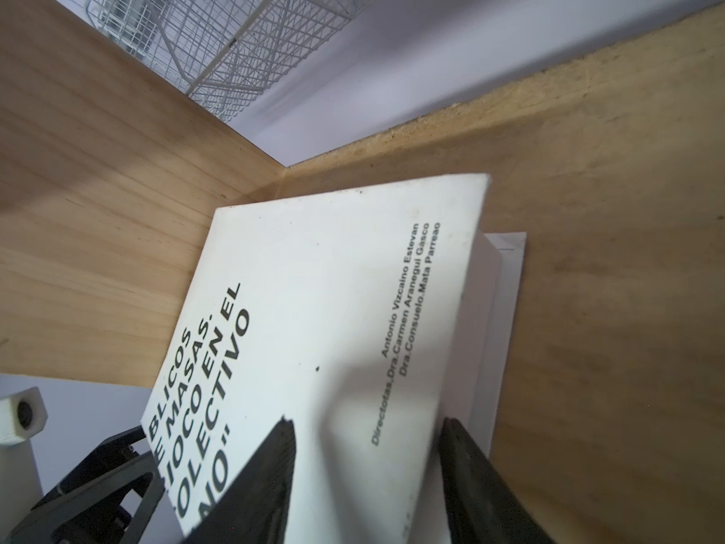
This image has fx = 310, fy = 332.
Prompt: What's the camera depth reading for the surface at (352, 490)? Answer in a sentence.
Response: The estimated depth of the surface at (352, 490) from the camera is 9.1 centimeters.

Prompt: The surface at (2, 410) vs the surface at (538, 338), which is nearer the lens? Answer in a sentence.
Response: Measured from the camera, the closer of the surface at (2, 410) and the surface at (538, 338) is the surface at (538, 338).

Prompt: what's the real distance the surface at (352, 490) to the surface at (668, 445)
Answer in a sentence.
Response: Going straight from the surface at (352, 490) to the surface at (668, 445) covers 8.6 centimeters.

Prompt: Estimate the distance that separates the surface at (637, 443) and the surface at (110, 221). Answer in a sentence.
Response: The surface at (110, 221) lies at a distance from the surface at (637, 443) of about 28.4 centimeters.

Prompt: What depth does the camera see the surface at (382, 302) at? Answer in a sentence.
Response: Seen from the camera, the surface at (382, 302) lies at a depth of 10.3 centimeters.

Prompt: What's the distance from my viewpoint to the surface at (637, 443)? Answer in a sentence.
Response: The distance between the lens and the surface at (637, 443) is 8.5 centimeters.

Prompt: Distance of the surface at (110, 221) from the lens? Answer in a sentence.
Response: The estimated depth of the surface at (110, 221) from the camera is 20.6 centimeters.

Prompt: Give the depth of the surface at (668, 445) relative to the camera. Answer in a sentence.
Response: Seen from the camera, the surface at (668, 445) lies at a depth of 8.1 centimeters.

